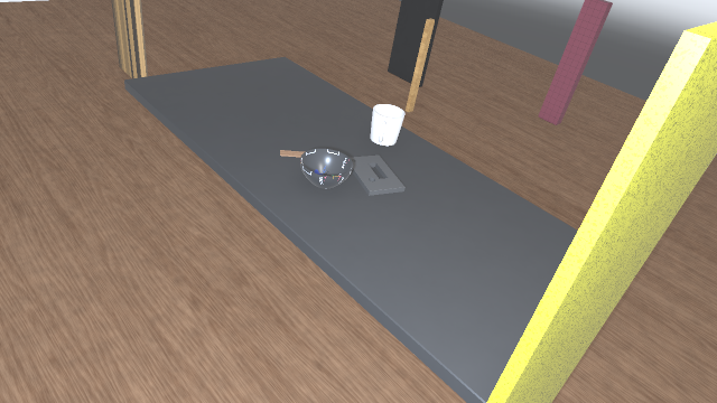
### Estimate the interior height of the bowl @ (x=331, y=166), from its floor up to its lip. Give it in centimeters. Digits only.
5

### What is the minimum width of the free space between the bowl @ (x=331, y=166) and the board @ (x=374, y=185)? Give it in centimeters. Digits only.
3

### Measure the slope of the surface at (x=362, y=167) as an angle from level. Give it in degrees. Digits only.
0

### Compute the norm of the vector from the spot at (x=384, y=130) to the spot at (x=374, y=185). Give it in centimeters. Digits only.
21

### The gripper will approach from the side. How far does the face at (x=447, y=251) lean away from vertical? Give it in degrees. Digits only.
90

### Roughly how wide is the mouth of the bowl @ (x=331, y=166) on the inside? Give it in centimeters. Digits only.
11

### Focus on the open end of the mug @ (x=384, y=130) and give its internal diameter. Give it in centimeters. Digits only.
8

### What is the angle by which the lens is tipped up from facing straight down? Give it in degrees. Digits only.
55

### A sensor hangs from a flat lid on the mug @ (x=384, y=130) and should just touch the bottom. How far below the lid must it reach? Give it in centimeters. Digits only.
7

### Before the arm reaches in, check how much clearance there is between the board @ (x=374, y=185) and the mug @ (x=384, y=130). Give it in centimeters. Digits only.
5

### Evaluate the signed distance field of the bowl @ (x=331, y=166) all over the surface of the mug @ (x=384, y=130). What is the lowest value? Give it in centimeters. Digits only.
15

